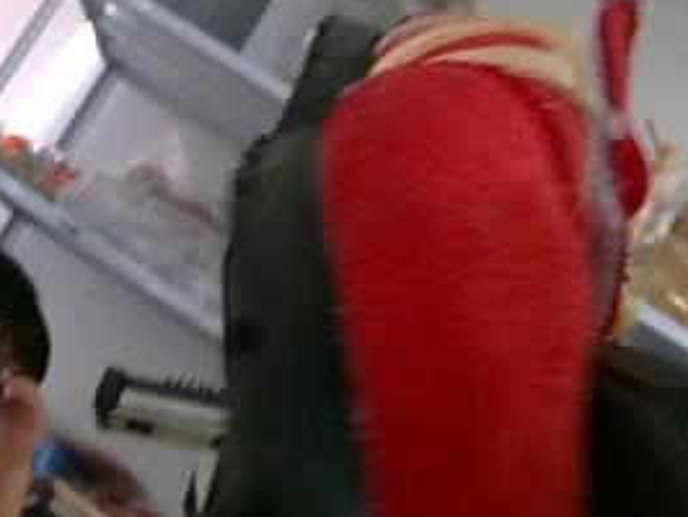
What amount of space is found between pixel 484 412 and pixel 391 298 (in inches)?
0.42

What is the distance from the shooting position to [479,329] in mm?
78

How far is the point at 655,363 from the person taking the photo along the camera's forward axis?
0.092 m

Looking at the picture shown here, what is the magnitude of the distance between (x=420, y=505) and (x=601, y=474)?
0.019m

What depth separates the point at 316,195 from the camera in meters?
0.086

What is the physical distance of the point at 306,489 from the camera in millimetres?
73

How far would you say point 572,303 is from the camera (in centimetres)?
8.3

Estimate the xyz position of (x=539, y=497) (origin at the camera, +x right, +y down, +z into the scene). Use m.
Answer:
(0.014, 0.017, 0.075)

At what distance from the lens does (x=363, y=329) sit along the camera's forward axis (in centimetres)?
7.8

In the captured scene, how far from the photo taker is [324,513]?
0.235 ft

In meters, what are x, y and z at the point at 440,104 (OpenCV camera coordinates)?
(0.008, -0.013, 0.090)

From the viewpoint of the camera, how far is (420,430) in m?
0.074

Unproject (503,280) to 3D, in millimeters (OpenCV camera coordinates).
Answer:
(12, 2, 80)

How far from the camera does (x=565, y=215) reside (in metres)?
0.086
